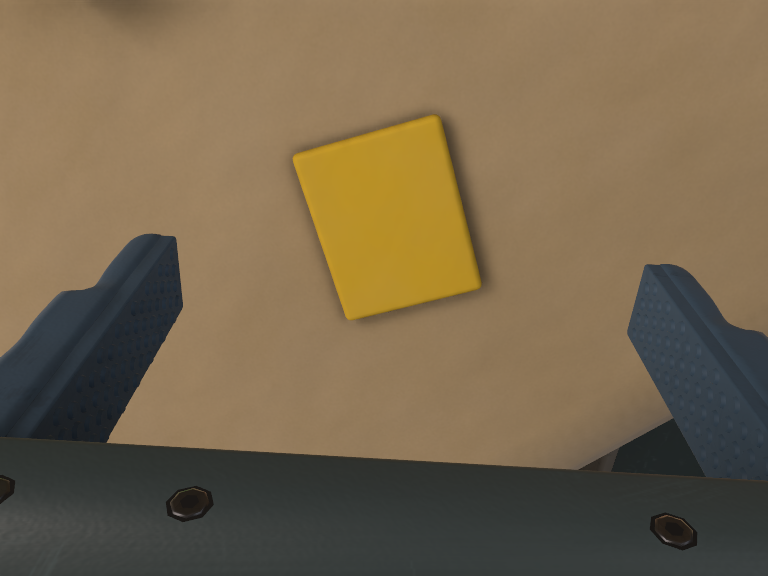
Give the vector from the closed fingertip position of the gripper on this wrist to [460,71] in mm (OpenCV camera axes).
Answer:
(32, -107, 170)

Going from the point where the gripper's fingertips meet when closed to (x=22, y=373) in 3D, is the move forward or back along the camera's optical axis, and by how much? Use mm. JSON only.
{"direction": "back", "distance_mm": 57}

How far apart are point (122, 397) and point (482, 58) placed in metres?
0.262

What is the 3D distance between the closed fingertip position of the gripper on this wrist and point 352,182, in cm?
19.6

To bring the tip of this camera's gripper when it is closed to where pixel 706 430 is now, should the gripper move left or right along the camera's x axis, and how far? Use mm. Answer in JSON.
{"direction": "right", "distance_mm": 54}

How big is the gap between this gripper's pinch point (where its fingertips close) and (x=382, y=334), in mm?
231

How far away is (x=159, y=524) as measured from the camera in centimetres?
6.7

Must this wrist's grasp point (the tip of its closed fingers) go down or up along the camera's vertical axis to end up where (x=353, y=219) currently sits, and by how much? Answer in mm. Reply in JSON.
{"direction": "up", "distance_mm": 36}

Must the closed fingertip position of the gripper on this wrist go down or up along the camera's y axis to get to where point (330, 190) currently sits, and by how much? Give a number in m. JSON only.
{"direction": "up", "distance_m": 0.051}

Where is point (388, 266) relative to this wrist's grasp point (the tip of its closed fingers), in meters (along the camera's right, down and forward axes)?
(-0.003, -0.011, 0.205)

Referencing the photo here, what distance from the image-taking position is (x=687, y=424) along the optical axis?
13.2 cm

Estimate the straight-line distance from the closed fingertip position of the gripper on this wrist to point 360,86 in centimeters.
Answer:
20.3

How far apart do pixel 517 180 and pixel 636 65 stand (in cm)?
7.9

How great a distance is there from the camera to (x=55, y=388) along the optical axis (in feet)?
0.347

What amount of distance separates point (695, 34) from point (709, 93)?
30 mm

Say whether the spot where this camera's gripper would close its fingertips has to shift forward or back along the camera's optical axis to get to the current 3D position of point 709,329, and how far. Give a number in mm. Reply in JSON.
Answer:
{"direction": "back", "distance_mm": 31}

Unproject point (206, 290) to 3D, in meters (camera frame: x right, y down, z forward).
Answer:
(-0.102, 0.001, 0.386)

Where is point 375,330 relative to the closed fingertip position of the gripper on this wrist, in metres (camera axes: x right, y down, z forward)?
(-0.011, 0.026, 0.229)

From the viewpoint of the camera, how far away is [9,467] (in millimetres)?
73

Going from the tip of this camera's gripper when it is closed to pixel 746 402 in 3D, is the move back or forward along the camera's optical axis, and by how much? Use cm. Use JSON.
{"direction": "back", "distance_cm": 5.1}
